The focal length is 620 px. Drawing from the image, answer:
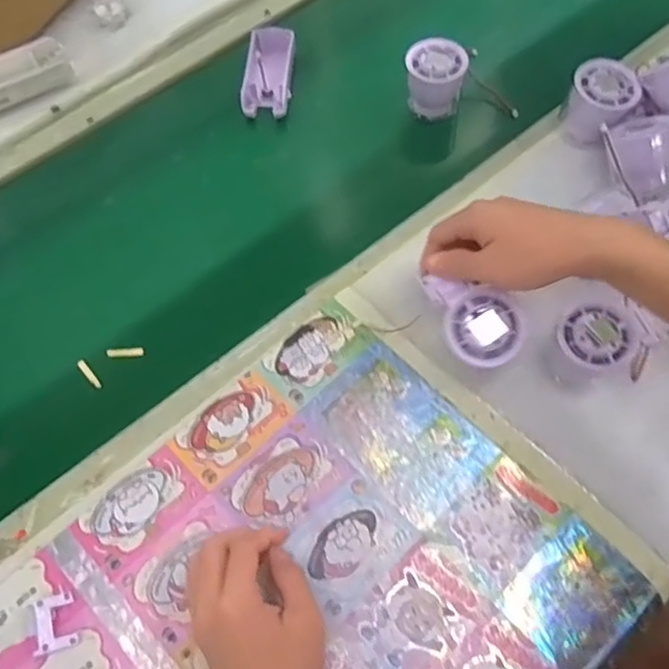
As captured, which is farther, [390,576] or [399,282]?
[399,282]

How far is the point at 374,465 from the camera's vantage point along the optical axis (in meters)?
0.466

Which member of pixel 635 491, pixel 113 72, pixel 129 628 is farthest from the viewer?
pixel 113 72

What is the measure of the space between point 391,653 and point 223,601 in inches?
5.05

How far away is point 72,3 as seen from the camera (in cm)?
70.4

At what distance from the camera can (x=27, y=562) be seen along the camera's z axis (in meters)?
0.434

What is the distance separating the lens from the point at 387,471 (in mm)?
464

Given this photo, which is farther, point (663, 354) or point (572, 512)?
point (663, 354)

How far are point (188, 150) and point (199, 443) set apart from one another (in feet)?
0.995

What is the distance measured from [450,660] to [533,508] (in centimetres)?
12.2

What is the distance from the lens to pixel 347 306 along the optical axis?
529 millimetres

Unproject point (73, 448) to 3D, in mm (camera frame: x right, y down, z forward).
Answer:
(-224, 98, 526)

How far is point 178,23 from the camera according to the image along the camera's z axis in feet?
2.356

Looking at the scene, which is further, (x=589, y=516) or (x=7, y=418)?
(x=7, y=418)

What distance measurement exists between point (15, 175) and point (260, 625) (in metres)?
0.502

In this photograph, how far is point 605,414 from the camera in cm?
48.6

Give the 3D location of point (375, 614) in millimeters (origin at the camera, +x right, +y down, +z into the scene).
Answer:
(28, 195, 421)

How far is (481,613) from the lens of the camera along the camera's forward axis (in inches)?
16.58

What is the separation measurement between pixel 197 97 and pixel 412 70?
22.4 centimetres

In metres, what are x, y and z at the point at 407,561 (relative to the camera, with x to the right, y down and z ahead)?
(0.052, 0.162, 0.436)

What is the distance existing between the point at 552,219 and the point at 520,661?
0.967ft

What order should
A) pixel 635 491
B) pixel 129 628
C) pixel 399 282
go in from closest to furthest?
pixel 129 628, pixel 635 491, pixel 399 282

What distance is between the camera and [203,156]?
2.029ft
